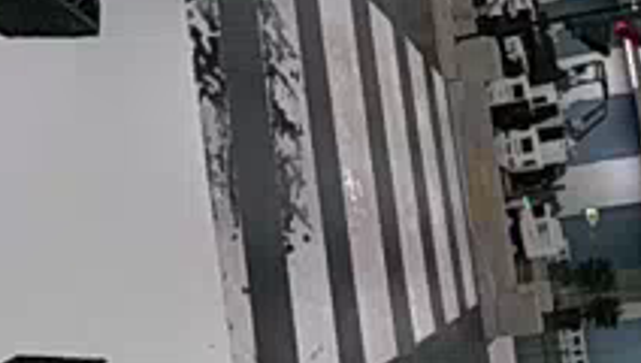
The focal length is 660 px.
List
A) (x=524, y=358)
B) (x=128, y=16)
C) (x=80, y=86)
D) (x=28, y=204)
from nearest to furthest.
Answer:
1. (x=28, y=204)
2. (x=80, y=86)
3. (x=128, y=16)
4. (x=524, y=358)

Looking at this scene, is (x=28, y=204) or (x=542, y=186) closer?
(x=28, y=204)

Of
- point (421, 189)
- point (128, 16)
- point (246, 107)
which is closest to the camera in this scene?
point (128, 16)

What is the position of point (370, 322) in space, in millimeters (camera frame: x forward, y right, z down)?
(3355, 258, 723)

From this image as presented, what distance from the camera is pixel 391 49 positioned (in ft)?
15.51

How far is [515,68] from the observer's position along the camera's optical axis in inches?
356.27

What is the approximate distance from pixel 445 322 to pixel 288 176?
269.9cm

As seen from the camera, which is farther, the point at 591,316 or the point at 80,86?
the point at 591,316

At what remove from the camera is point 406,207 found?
438.0 centimetres

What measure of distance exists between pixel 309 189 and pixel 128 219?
7.737 feet

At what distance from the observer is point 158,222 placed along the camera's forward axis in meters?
0.57

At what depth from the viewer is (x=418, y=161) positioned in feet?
16.12

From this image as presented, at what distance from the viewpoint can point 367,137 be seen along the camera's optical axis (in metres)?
3.80

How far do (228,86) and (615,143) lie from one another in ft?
42.21

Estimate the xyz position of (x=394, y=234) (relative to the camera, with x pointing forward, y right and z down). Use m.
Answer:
(4.013, 0.456, 0.326)

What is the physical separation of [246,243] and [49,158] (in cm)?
182.8

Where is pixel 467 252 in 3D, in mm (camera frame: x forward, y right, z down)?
(6219, 1402, 681)

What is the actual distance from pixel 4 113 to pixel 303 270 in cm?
228.4

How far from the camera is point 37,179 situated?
46.1cm

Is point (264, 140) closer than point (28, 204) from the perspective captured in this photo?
No

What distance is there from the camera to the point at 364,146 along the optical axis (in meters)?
3.73

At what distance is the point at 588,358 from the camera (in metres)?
14.13

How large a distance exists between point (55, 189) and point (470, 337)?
18.279 ft
